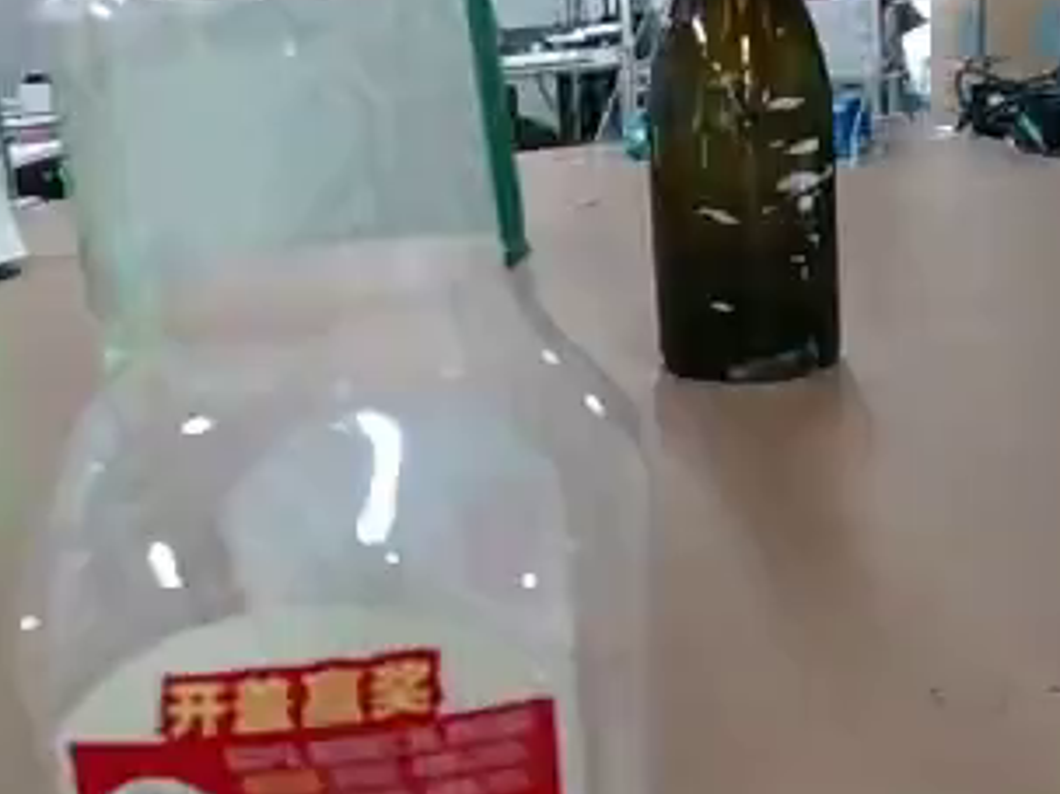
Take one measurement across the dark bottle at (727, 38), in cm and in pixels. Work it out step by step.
Real size ~ 6.6 cm
Endpoints: (661, 40), (812, 36)
Apparent size = sqrt((812 - 661)**2 + (40 - 36)**2) = 151 px
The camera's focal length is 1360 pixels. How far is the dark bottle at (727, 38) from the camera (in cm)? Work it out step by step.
Depth = focal length * real size / apparent size = 1360 * 6.6 / 151 = 59.4 cm
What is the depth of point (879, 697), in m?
0.33
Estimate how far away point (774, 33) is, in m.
0.59
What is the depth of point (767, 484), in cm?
48.8
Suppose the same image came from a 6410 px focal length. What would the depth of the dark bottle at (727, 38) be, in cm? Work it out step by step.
Depth = focal length * real size / apparent size = 6410 * 6.6 / 151 = 280.2 cm
